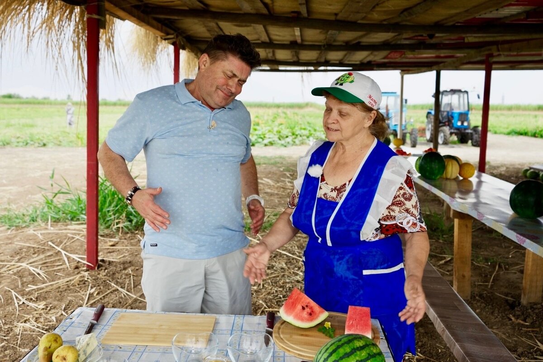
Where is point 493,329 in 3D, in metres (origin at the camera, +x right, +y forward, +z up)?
(1.97, 4.16, -1.32)

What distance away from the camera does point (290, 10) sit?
5.11 metres

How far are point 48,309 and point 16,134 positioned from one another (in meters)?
19.2

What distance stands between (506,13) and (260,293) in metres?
4.23

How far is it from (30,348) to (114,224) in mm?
2953

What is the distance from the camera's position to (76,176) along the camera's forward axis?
38.4 ft

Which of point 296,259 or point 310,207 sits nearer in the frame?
point 310,207

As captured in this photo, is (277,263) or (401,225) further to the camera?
(277,263)

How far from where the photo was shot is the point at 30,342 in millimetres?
3797

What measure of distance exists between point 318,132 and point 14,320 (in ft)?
65.0

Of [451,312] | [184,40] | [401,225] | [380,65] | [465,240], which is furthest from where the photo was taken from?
[380,65]

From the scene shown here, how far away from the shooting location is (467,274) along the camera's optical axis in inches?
184

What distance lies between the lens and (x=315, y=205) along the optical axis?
7.88 ft

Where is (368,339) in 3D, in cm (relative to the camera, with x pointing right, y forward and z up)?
(32, 153, -52)

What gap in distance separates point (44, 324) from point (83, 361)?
294 centimetres

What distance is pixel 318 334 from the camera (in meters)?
1.83

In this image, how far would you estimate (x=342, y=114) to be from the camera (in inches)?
93.9

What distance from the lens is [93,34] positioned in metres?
4.52

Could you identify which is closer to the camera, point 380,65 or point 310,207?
point 310,207

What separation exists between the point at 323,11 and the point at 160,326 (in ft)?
13.7

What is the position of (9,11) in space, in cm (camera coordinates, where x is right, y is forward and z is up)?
(-238, 425, 154)

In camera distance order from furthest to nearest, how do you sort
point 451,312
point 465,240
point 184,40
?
point 184,40 → point 465,240 → point 451,312

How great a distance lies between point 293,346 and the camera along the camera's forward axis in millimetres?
1740
